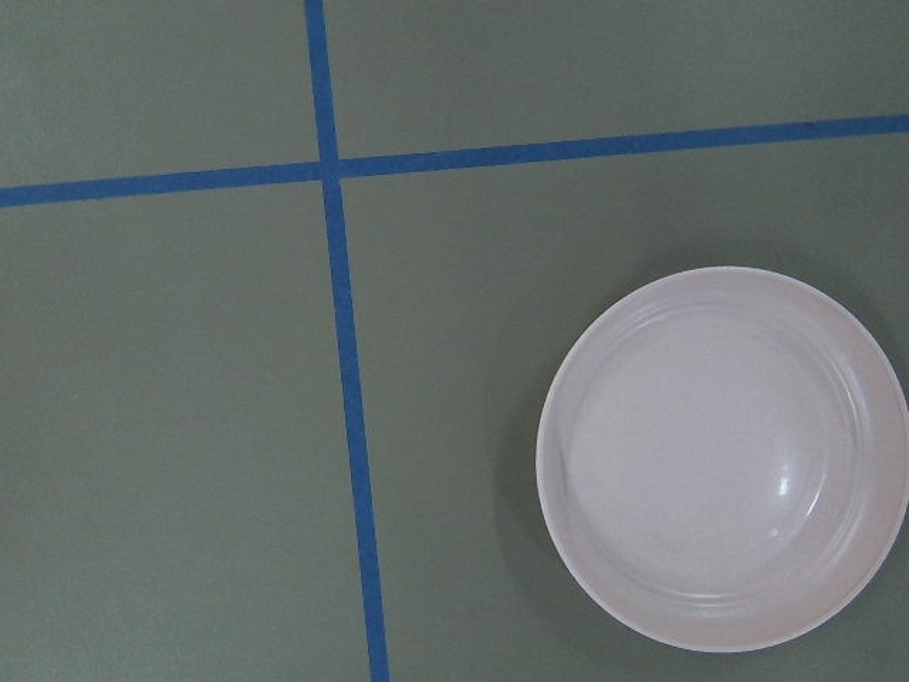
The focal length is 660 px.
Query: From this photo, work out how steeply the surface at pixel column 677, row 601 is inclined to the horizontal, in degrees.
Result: around 28°
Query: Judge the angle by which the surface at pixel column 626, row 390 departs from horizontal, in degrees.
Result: around 4°
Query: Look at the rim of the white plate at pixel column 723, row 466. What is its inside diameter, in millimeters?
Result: around 194 mm
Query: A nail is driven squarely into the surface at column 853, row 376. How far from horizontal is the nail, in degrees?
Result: around 63°
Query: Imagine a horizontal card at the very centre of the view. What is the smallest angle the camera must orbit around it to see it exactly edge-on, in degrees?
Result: around 87°
